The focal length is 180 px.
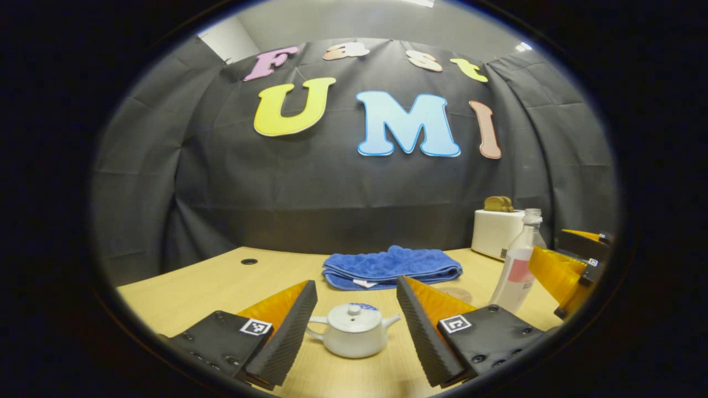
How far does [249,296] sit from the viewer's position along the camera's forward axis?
0.28m

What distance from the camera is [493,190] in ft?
1.73

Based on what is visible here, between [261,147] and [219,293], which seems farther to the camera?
[261,147]

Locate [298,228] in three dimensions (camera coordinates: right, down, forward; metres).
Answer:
(-0.204, 0.100, 0.614)

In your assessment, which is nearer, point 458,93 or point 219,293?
point 219,293

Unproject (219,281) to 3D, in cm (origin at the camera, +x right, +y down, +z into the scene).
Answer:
(-34.6, 22.3, 31.3)

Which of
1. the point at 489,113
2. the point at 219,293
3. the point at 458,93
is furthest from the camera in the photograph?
the point at 458,93

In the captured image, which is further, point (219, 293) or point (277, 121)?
point (277, 121)

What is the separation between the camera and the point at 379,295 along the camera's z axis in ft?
1.09

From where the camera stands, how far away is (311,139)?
602 mm

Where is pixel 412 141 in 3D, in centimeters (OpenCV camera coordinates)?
(21.1, -25.9, 58.2)

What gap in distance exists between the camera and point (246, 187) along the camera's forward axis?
601mm

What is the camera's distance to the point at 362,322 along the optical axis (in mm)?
146

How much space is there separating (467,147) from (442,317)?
0.71m

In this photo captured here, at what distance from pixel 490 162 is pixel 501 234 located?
0.34m

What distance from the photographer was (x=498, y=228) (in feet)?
1.33

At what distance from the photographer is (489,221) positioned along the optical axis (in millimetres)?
449

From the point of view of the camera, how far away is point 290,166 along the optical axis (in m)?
0.60

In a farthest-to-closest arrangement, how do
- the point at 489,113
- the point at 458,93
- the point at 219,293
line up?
the point at 458,93 → the point at 489,113 → the point at 219,293

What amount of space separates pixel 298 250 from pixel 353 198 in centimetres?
30.5

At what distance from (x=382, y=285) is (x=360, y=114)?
653 millimetres

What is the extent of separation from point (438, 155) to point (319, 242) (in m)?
0.57

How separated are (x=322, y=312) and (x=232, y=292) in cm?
21.5
